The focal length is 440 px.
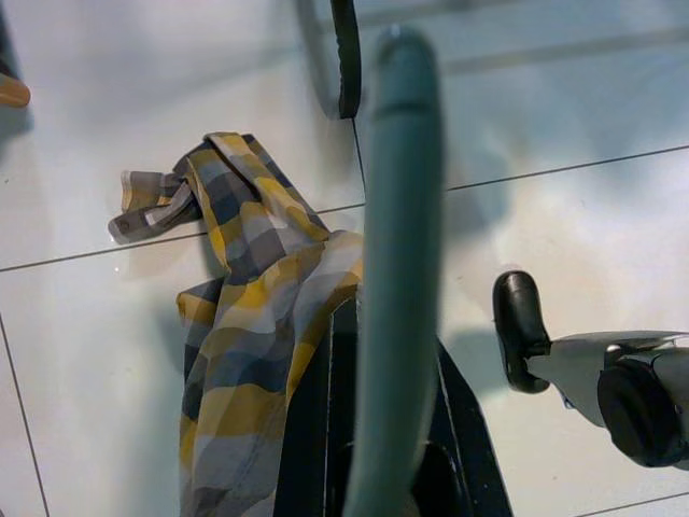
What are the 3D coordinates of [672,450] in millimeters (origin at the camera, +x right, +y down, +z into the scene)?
(255, 151, 330)

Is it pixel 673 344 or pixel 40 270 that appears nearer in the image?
pixel 673 344

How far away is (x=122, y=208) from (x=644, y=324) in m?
0.83

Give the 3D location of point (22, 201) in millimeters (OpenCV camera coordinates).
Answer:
(-458, -76, 625)

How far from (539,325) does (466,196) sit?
0.733 feet

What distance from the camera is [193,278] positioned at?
2.112 feet

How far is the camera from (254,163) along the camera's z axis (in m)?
0.52

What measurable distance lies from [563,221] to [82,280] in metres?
0.73

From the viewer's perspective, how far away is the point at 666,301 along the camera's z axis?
69.7cm

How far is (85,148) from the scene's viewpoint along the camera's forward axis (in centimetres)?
62.9

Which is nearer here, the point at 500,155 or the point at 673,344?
the point at 673,344

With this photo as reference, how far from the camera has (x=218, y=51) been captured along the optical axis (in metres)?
0.63

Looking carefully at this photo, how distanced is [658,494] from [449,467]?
894 mm

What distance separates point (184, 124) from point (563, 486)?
817 mm

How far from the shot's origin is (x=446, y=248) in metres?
0.66

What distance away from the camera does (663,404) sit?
1.092 ft

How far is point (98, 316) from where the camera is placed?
2.089ft

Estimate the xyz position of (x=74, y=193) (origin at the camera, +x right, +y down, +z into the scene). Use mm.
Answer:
(-386, -90, 630)

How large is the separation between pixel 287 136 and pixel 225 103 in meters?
0.10

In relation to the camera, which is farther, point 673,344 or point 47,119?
point 47,119

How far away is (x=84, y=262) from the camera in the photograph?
24.94 inches
